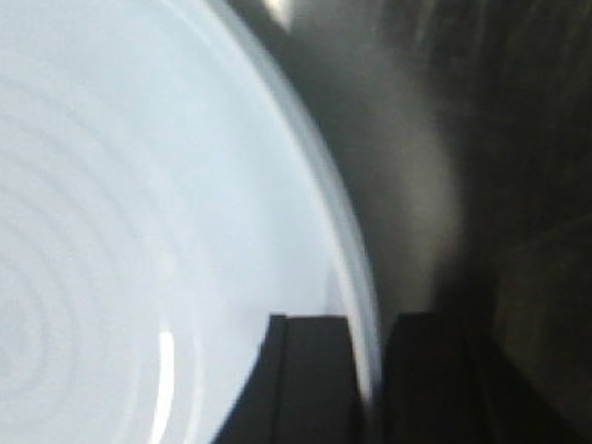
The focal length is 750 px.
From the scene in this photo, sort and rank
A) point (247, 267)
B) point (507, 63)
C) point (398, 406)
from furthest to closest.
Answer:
1. point (247, 267)
2. point (507, 63)
3. point (398, 406)

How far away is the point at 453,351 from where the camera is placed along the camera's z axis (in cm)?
10.1

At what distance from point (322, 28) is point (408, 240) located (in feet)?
0.13

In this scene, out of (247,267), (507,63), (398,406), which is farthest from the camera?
(247,267)

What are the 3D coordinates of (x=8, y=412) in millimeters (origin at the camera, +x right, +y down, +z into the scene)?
(-63, 42, 179)

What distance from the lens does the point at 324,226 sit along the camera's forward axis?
124mm

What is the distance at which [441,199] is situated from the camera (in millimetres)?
124

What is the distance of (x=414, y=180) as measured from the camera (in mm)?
125

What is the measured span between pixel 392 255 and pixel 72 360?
0.257ft

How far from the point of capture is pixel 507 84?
0.378 ft

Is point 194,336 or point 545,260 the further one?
point 194,336

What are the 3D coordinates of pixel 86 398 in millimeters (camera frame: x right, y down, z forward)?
(-44, 37, 170)

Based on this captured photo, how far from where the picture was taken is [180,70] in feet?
0.45

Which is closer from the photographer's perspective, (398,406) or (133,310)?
(398,406)

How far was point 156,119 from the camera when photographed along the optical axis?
147mm

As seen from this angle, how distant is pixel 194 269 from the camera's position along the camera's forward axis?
153 millimetres

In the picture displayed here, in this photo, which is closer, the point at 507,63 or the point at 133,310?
the point at 507,63

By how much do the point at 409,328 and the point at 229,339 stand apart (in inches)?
2.03

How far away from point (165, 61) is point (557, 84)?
0.07m

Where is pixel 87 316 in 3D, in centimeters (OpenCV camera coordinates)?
(-4.3, 1.9, 16.5)

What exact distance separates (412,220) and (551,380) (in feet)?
0.11

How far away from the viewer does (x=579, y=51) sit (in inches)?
4.32

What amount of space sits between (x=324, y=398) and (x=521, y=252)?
0.148ft
